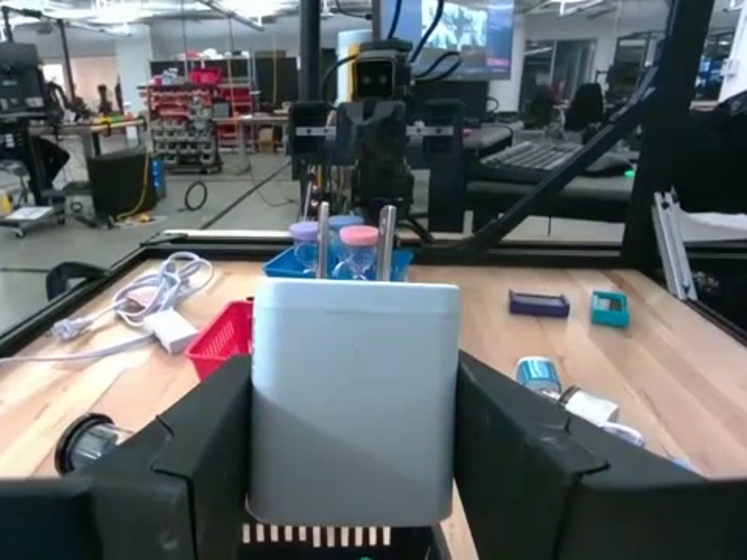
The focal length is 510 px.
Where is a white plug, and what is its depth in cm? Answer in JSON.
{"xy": [165, 324], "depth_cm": 53.6}
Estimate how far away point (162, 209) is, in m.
4.570
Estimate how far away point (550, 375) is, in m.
0.399
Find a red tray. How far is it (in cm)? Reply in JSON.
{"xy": [224, 339], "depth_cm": 45.4}
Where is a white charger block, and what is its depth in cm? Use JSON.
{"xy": [355, 339], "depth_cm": 9.1}
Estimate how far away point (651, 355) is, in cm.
47.6
